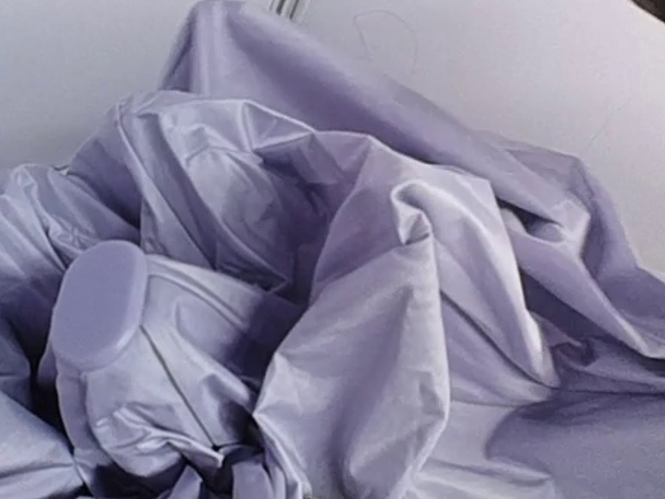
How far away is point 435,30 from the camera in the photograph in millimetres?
621

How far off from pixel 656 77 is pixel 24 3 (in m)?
0.68

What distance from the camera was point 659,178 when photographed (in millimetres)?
545

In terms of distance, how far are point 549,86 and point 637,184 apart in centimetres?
16.4

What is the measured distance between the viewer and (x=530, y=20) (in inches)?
22.07

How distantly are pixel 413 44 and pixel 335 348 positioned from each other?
24.98 inches

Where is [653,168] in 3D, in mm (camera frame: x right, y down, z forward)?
(401, -101, 545)

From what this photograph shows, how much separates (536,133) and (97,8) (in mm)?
528

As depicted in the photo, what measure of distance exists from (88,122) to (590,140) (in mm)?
596

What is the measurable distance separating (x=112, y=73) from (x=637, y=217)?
65.0cm

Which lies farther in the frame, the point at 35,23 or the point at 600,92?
the point at 600,92

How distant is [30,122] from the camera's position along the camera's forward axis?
436 millimetres

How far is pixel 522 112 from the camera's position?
60.4 centimetres

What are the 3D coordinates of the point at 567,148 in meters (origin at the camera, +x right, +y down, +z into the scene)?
(0.298, -0.127, 0.589)

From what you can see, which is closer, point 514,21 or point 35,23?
point 35,23

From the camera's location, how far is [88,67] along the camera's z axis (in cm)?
46.2

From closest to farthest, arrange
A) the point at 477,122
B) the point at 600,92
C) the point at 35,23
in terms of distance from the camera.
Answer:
1. the point at 35,23
2. the point at 600,92
3. the point at 477,122

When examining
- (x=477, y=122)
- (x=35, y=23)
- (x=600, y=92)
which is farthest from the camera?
(x=477, y=122)

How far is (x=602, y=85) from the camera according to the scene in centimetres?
54.5

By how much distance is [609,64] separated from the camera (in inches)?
20.95

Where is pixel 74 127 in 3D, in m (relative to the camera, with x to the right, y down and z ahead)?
(-0.278, -0.135, 0.493)

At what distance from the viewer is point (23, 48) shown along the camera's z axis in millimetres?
380
